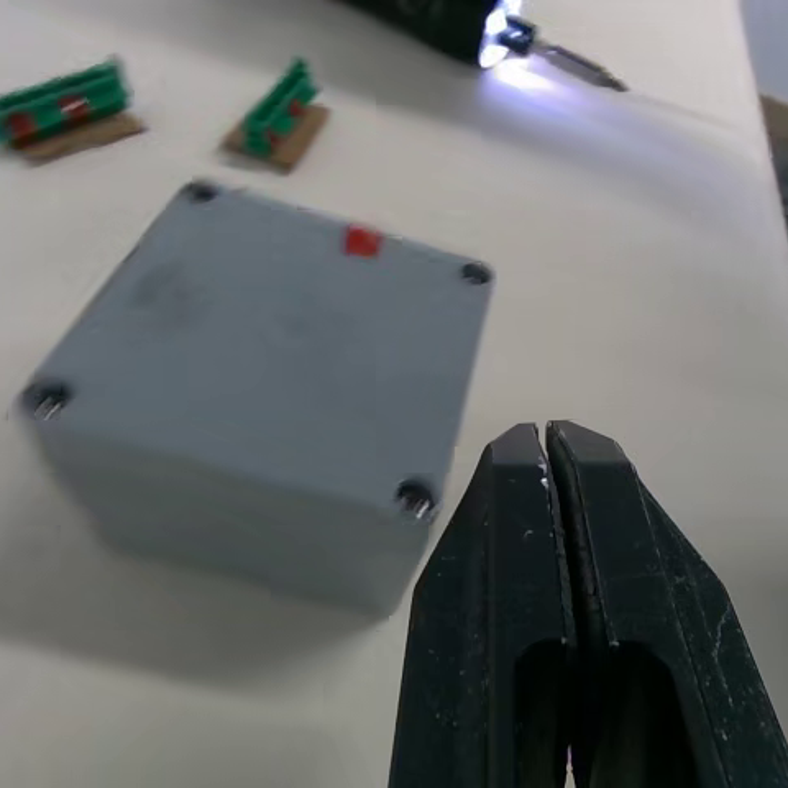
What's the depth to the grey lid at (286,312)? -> 5.0 in or so.
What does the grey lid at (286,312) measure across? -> Something like 2.8 in.
